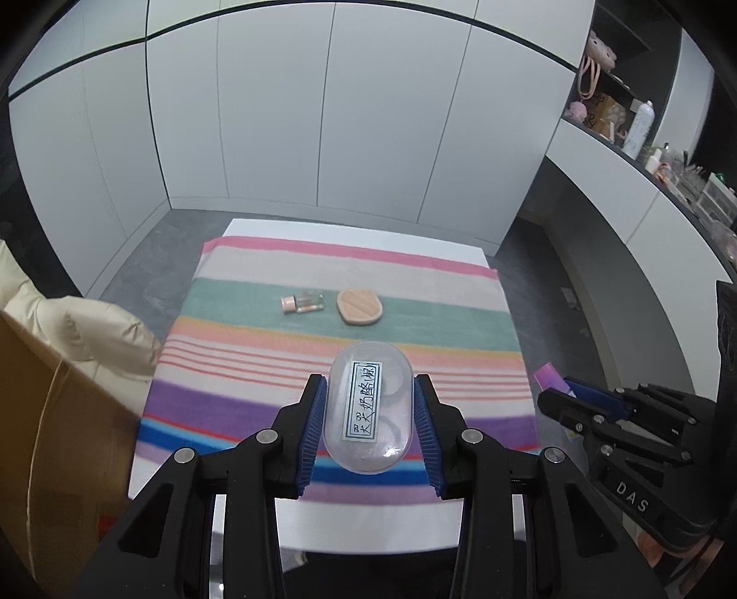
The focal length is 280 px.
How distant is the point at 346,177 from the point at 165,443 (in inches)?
44.41

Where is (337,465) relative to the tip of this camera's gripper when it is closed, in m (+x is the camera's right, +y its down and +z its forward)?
(-0.033, 0.139, 0.155)

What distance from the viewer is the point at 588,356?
1.023 meters

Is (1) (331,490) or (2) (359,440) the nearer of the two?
(2) (359,440)

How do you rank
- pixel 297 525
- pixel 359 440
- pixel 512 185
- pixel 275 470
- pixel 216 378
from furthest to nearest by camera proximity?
pixel 512 185, pixel 216 378, pixel 297 525, pixel 359 440, pixel 275 470

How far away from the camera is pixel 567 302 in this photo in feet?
4.002

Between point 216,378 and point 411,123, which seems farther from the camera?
point 411,123

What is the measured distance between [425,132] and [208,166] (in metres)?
0.994

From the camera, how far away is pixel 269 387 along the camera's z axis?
1.085 ft

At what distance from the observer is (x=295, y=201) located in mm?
1212

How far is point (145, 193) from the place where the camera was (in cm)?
100.6

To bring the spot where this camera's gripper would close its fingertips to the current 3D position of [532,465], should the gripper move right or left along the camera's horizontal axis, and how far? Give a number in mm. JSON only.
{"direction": "right", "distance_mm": 49}

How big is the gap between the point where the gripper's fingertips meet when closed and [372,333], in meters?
0.272

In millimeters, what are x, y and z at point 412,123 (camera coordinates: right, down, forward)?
(174, -704, 879)

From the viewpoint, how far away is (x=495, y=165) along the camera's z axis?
95.3 cm

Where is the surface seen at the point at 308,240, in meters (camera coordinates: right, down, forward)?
(-0.108, -0.133, 0.509)

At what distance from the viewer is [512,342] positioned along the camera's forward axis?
42.8 cm

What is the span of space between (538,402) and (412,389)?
0.330 ft

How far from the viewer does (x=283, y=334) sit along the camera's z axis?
14.99 inches

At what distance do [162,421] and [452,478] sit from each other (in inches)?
14.22

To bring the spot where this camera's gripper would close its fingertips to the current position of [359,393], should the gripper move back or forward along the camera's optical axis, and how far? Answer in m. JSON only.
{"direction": "back", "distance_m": 0.021}

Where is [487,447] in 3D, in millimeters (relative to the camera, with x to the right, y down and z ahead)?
(34, 38, 68)

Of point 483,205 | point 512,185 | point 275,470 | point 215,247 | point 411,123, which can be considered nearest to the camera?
point 275,470

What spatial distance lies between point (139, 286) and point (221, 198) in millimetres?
596

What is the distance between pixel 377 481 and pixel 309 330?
8.63 inches

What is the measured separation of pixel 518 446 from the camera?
0.318 meters

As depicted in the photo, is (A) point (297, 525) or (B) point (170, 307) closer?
(A) point (297, 525)
